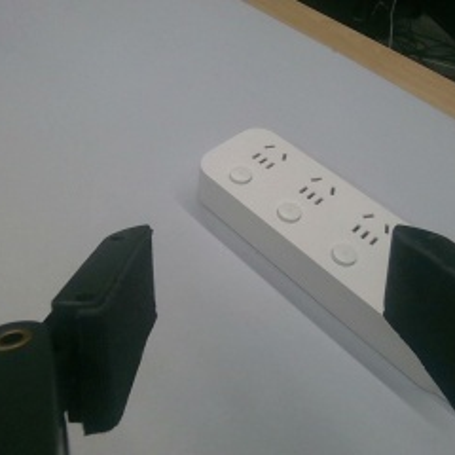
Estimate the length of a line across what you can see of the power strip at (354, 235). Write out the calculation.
True span ≈ 7.2 cm
Edges: (308, 291), (380, 205)
Apparent span = √((380 − 308)² + (291 − 205)²) = 112 px
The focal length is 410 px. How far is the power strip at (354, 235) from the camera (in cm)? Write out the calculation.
Distance = focal length × true span ÷ apparent span = 410 × 7.2 ÷ 112 = 26.4 cm
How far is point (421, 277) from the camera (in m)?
0.087
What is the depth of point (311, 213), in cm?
25.2
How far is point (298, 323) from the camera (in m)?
0.241
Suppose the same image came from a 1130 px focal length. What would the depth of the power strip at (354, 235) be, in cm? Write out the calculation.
Distance = focal length × true span ÷ apparent span = 1130 × 7.2 ÷ 112 = 72.6 cm
